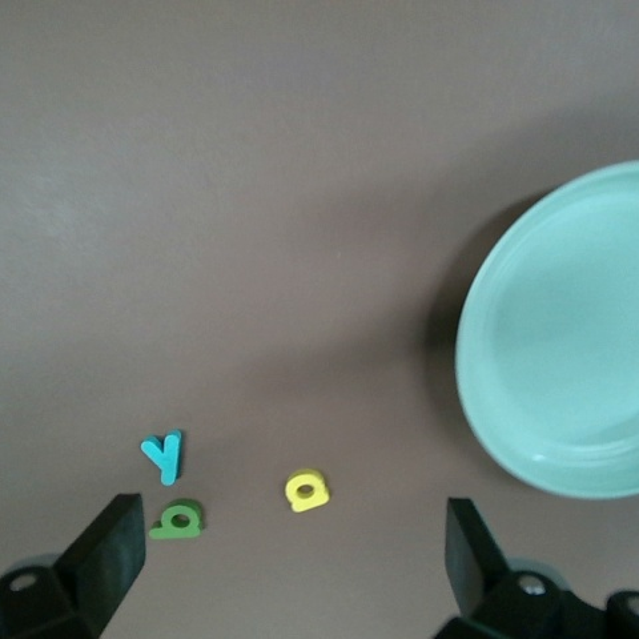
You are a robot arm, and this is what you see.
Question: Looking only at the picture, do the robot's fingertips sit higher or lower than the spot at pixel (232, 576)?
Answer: higher

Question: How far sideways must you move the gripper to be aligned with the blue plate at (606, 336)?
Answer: 17.8 centimeters right

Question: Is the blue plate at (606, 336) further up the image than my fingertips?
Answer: yes

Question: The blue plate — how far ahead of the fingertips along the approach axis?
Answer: approx. 15.1 centimeters

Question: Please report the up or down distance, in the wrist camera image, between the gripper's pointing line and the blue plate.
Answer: 3.4 centimeters up

